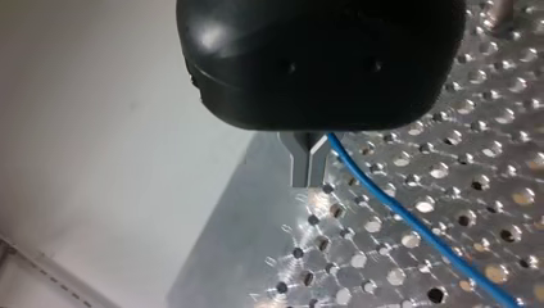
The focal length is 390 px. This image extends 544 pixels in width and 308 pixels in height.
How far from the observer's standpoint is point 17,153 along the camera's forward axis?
1.365 metres

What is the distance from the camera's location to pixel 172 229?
1078 millimetres

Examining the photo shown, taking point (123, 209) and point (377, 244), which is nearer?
point (377, 244)

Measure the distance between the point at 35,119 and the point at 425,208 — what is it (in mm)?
1541

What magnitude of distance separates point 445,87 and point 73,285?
3.789ft

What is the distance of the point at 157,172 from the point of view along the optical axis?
3.792 ft

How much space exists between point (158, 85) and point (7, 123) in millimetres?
646

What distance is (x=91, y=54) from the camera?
144.3cm

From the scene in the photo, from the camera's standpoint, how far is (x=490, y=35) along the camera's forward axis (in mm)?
226

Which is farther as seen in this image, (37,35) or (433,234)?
(37,35)

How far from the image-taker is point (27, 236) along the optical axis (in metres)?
1.207

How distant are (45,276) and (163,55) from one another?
77.2 centimetres

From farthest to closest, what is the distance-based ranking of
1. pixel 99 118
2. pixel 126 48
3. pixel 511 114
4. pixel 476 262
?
pixel 126 48, pixel 99 118, pixel 511 114, pixel 476 262

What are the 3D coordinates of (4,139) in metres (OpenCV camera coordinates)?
(-0.987, -0.098, 1.417)

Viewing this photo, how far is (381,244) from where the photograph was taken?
20.1cm

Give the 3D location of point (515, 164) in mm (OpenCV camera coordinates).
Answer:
(119, -1, 196)

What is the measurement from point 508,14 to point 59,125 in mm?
1440

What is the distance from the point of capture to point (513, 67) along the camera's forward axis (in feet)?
0.705

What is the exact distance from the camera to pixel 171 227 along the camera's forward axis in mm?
1080

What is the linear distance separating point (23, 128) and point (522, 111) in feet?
5.215

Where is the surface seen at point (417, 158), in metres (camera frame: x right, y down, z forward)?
(0.077, -0.004, 0.212)

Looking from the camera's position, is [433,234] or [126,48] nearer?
[433,234]

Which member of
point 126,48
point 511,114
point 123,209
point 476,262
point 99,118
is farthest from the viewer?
point 126,48
